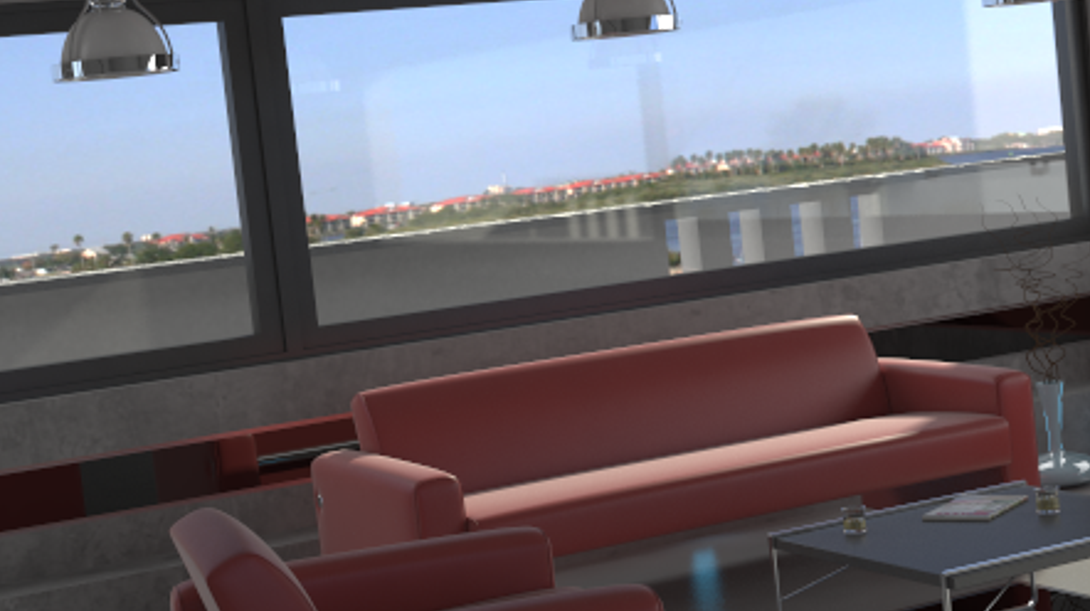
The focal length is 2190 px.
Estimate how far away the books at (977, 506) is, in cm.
702.7
